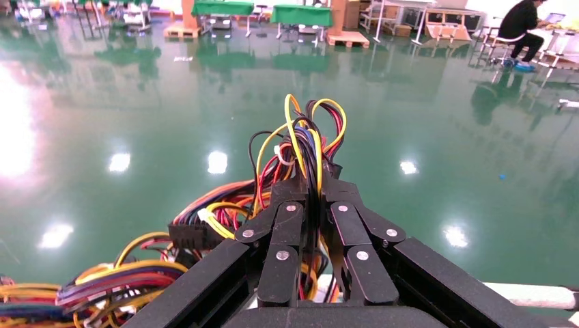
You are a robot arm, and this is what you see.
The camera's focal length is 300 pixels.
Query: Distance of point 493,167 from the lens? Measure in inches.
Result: roughly 99 in
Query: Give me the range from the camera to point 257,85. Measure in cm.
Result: roughly 382 cm
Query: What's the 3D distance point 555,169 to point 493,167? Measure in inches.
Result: roughly 22 in
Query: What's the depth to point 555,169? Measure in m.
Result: roughly 2.55 m
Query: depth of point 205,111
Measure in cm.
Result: roughly 305 cm
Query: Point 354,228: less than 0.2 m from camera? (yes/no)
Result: yes
